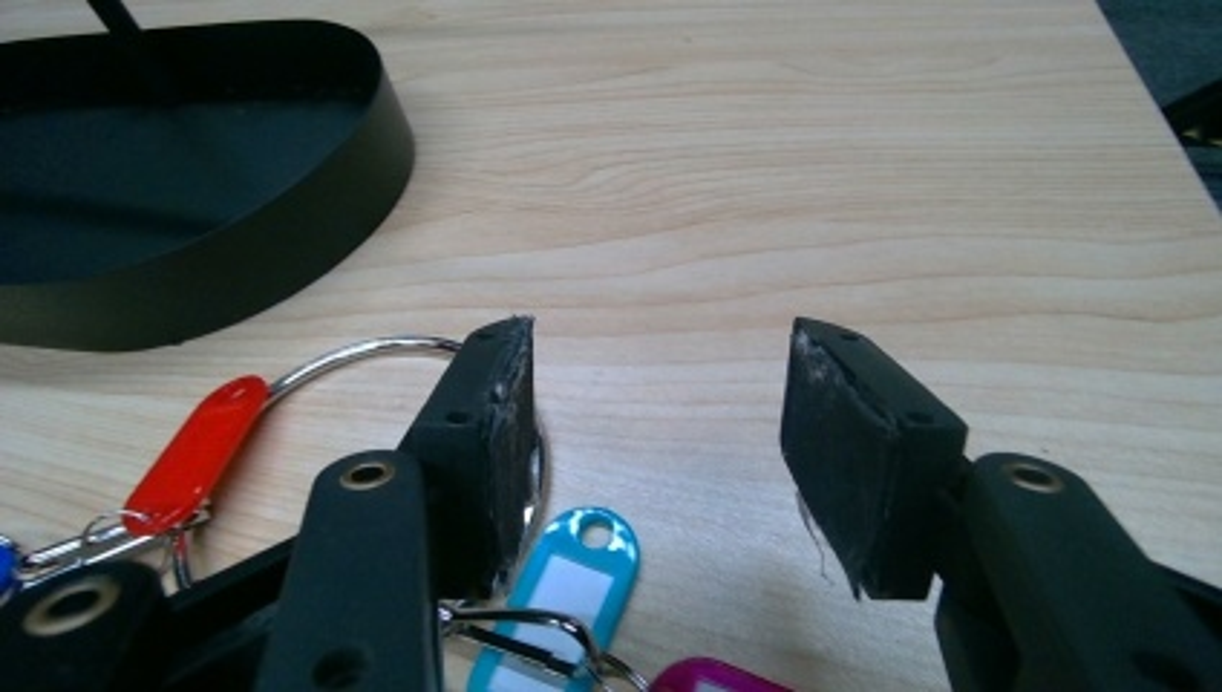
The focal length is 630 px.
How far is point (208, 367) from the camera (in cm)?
18.1
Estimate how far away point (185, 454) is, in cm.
15.0
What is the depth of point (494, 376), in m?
0.084
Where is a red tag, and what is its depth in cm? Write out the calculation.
Location: (177, 485)
Edge pixels: (139, 534), (257, 378)
Span in the image = sqrt((257 - 139)**2 + (534 - 378)**2) = 196 px
True span ~ 4.5 cm
Distance from the camera = focal length * true span / span in the image = 630 * 4.5 / 196 = 14.5 cm
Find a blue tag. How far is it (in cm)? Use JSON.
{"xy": [577, 572], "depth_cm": 12.5}
